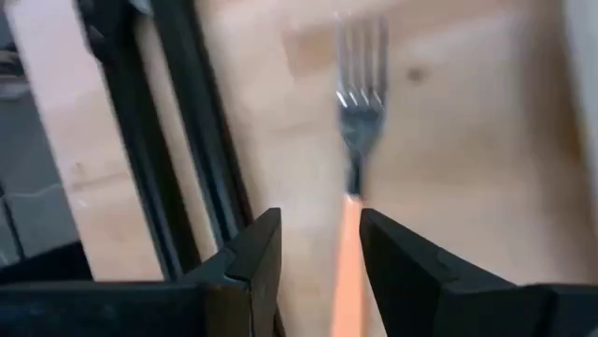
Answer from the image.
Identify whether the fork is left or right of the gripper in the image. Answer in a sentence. Measured against the claw, the fork lies right.
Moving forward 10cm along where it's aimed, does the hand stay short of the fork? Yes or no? No.
